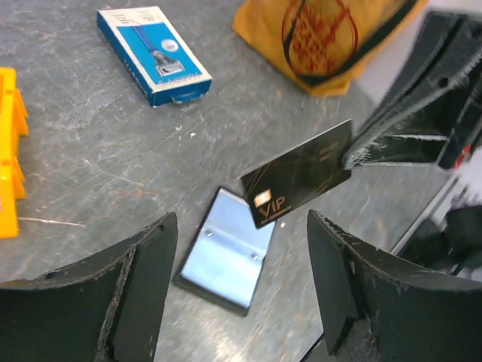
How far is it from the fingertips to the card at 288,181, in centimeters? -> Approximately 6.3 centimeters.
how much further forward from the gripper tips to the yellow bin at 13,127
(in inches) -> 6.6 inches ahead.
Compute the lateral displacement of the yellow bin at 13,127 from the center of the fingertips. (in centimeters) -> 24.8 centimeters to the left, approximately.
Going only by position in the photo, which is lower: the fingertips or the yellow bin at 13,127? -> The fingertips are lower in the photo.
